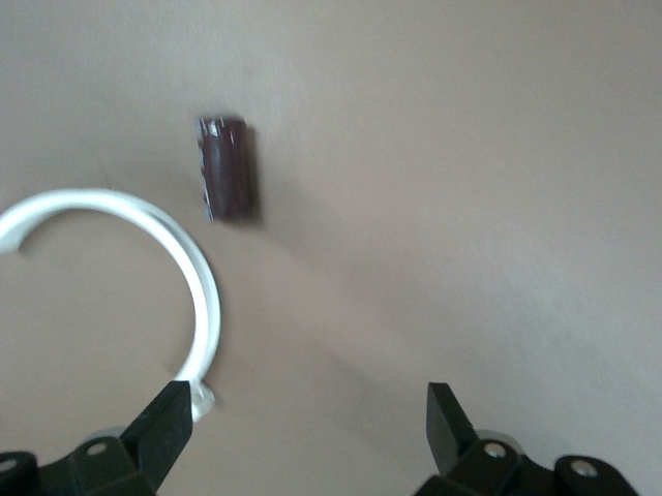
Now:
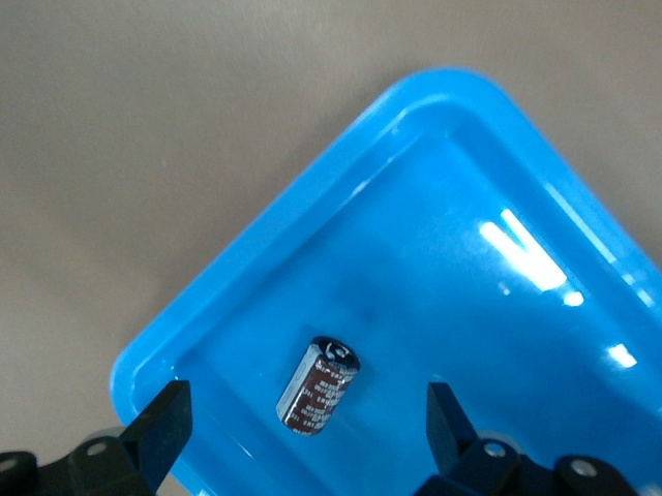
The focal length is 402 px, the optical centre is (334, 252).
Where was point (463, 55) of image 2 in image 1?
hidden
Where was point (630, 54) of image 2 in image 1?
[631, 464]
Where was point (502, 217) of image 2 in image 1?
out of view
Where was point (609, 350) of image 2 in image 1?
out of view
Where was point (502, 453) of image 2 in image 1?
on the gripper
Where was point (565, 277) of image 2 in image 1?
out of view
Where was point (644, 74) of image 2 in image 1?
[641, 475]
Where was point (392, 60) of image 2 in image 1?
hidden
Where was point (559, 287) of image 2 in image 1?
out of view
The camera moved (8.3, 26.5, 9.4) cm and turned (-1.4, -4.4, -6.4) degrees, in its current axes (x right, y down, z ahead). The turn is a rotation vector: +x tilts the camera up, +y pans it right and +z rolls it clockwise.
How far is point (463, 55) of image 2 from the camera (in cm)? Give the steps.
In image 1: hidden, so can't triangulate
Depth by eye ≈ 19.5 cm
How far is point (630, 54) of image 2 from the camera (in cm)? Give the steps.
In image 1: (631, 464)
Lens distortion: small
Without the rotation = (631, 464) rotated by (1.4, 4.4, 6.4) degrees = (650, 499)
Shift in y = 499 - 54 = 445 px
Pixels from centre = 499 - 252 = 247 px
Depth = (focal length * move down - pixels from centre * move ahead) / shift = (402 * 26.5 - 247 * 9.4) / 445 = (10653 - 2321.8) / 445 = 8331.2 / 445 = 18.7 cm
